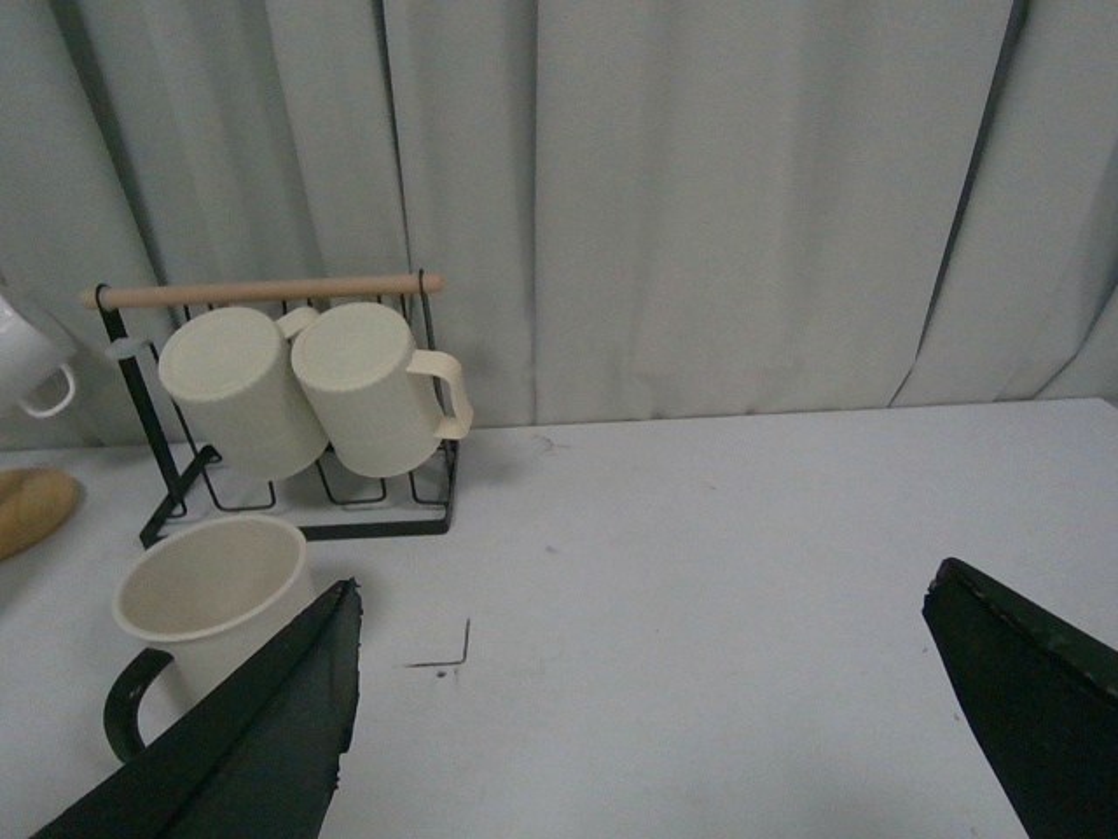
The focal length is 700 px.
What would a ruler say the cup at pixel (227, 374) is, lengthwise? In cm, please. about 11.6 cm
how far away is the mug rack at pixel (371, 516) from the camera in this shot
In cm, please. about 53.4 cm
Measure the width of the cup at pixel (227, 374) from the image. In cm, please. about 6.9 cm
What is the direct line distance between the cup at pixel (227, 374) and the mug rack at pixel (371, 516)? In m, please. about 0.164 m
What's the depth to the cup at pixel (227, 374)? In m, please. about 0.417 m
